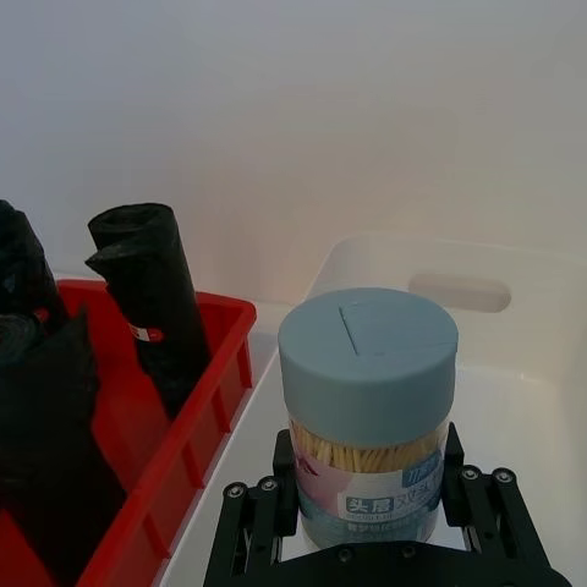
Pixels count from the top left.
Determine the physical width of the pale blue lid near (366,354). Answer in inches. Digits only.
1.6
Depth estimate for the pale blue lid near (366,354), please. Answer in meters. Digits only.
0.112
